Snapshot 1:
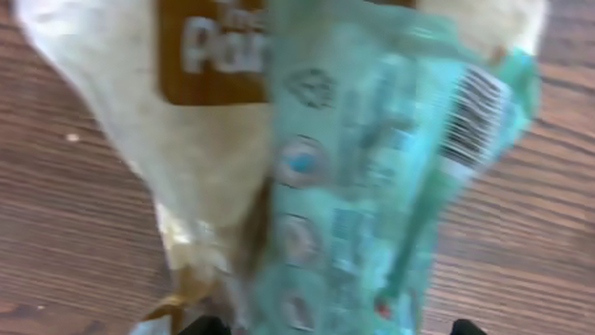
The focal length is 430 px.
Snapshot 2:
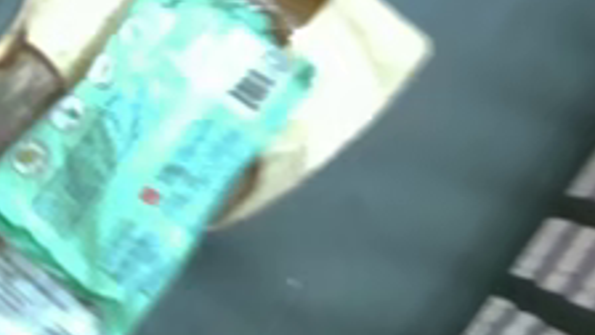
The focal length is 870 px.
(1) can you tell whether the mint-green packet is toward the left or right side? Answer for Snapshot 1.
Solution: right
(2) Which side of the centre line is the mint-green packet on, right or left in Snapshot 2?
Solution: left
